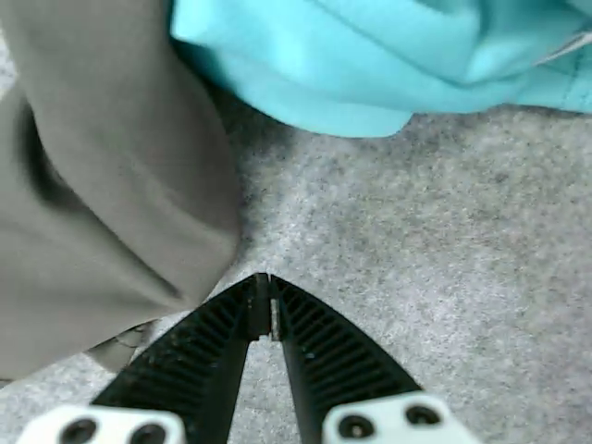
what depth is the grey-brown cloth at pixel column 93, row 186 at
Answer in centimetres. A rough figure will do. ~11 cm
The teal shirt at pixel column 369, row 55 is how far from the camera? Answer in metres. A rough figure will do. ~0.08 m
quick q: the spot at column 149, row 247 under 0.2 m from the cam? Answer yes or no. yes
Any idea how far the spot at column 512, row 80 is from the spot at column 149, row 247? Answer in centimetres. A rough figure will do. ~11 cm
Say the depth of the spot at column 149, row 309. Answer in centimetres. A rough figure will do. ~14 cm
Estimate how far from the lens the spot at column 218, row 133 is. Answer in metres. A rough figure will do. ~0.10 m
